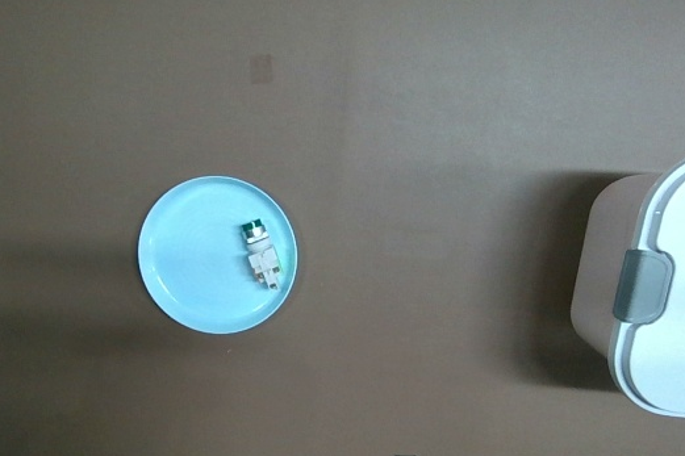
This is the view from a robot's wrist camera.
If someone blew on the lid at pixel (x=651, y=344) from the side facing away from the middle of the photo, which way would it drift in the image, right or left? Left.
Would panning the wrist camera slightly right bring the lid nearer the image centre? Yes.
